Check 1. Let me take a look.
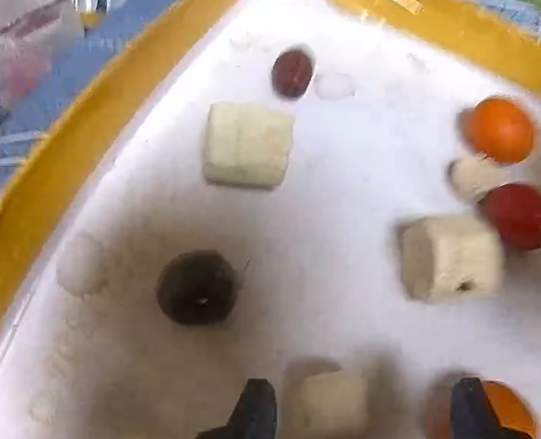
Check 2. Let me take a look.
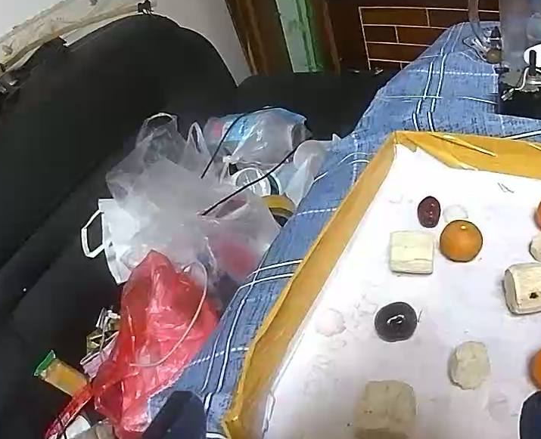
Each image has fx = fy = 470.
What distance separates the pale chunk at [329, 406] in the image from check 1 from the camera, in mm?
Approximately 134 millimetres.
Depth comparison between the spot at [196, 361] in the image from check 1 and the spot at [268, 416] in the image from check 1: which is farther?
The spot at [196, 361] in the image from check 1.
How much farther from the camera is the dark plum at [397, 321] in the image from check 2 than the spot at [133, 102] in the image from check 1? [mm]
93 millimetres.
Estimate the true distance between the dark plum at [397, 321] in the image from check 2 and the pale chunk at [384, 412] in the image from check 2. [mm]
Approximately 68 millimetres.
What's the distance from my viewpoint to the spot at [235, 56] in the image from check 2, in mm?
Approximately 1558 millimetres.
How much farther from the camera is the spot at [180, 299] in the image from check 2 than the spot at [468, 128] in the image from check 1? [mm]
428 millimetres.
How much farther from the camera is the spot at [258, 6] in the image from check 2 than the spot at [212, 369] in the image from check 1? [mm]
1204 millimetres.
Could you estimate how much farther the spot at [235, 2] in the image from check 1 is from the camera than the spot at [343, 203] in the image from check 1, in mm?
Approximately 43 millimetres.
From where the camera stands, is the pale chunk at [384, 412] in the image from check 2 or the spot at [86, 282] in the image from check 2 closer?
The pale chunk at [384, 412] in the image from check 2.
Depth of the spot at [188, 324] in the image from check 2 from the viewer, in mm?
Approximately 615 millimetres.
